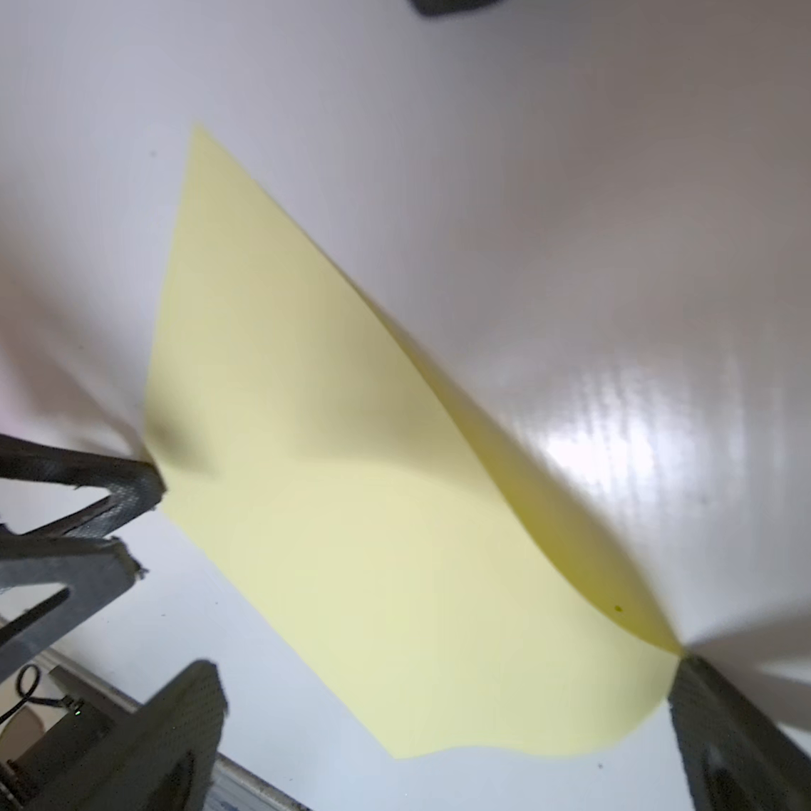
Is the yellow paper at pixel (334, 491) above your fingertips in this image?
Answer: yes
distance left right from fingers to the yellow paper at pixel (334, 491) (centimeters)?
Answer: 2.7cm left
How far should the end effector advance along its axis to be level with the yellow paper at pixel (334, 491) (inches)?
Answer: about 1.5in
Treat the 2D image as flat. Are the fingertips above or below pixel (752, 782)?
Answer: above
